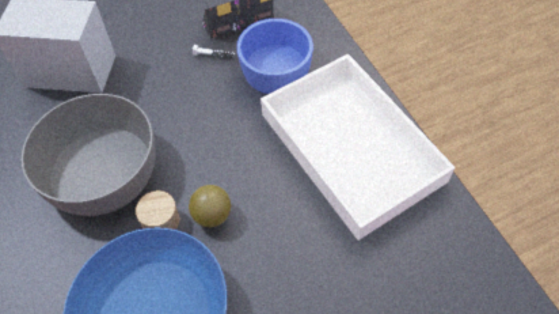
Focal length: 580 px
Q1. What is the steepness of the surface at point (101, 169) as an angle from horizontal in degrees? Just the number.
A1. 0

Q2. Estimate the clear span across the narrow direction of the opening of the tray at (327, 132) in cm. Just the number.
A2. 11.6

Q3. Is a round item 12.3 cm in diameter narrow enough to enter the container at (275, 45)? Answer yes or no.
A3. No

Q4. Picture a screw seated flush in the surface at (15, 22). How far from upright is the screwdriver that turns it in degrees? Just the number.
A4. 0

